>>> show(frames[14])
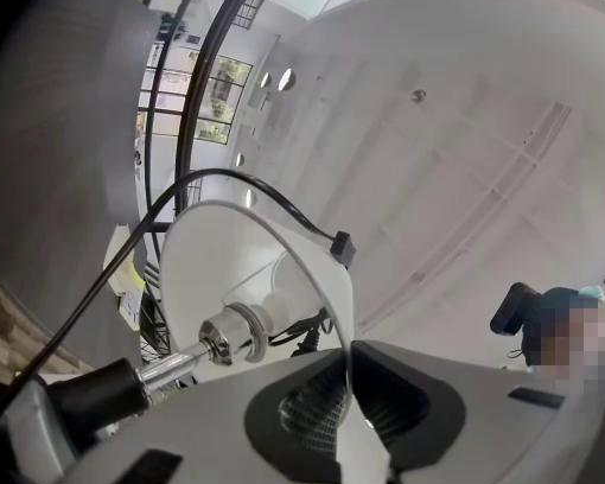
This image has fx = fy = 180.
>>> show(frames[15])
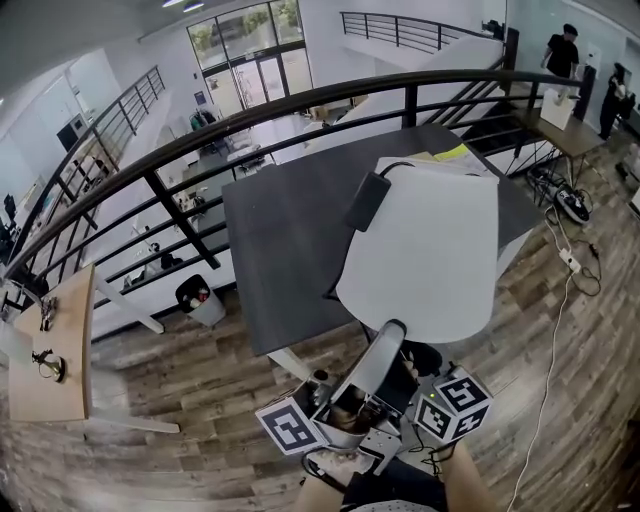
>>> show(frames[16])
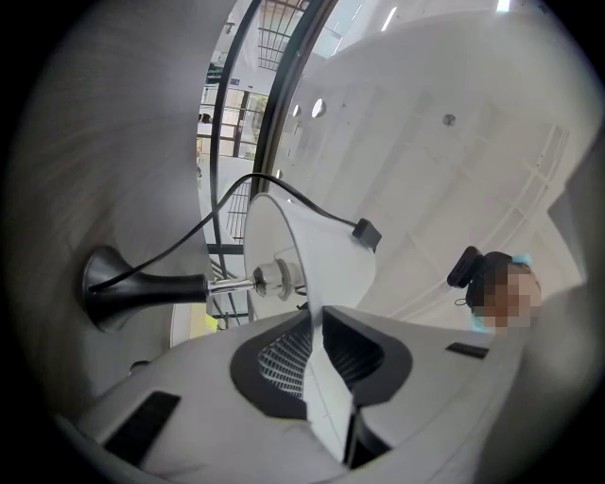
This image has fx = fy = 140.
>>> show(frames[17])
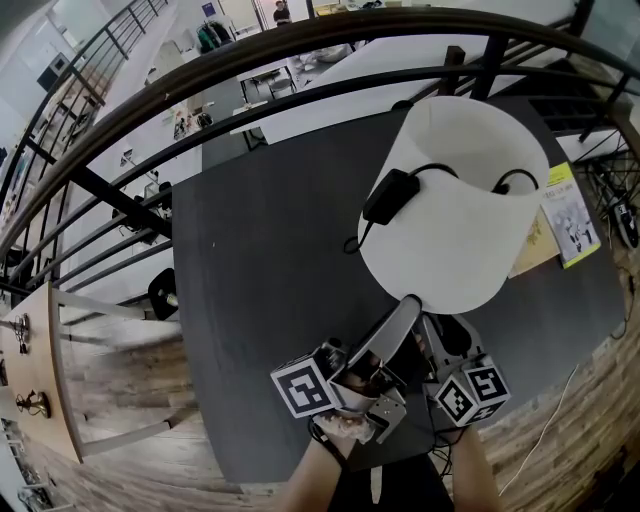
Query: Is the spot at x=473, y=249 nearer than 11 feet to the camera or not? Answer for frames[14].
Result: yes
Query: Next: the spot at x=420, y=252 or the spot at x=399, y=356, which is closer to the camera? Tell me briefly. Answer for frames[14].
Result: I'd say the spot at x=399, y=356.
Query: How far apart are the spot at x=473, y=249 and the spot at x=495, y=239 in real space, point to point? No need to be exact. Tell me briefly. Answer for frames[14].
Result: It's about 1 foot.
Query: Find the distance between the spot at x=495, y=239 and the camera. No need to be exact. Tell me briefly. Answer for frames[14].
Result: It's roughly 4 feet from the lens.
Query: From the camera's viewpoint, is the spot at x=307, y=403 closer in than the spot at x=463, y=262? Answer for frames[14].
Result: yes
